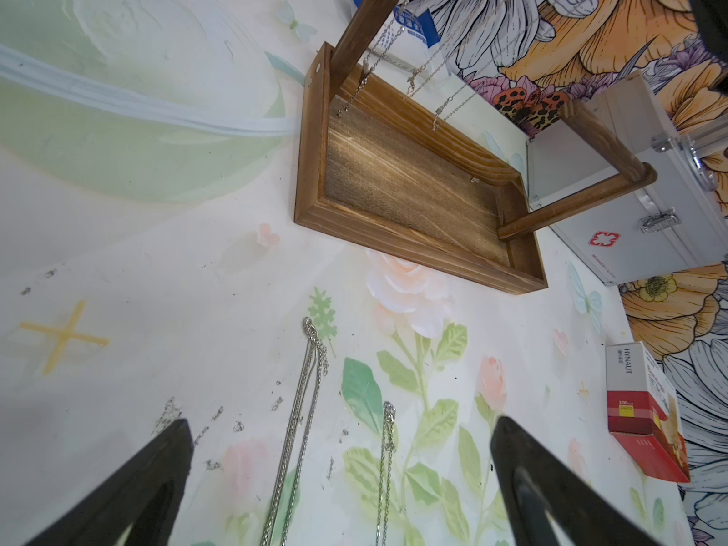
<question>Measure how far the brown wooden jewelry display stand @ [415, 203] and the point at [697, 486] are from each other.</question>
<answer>About 69.3 cm.</answer>
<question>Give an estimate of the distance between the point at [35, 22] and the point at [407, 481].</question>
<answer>About 35.9 cm.</answer>
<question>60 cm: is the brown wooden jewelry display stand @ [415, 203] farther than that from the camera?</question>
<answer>No.</answer>
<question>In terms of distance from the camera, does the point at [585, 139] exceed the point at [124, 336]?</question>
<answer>Yes.</answer>
